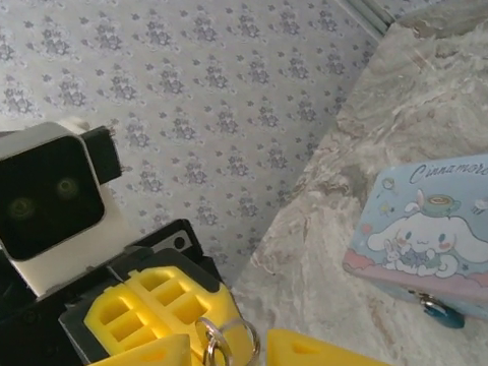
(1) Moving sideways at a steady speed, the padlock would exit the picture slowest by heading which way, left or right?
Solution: Left
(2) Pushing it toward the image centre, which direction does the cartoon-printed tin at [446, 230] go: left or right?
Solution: Left
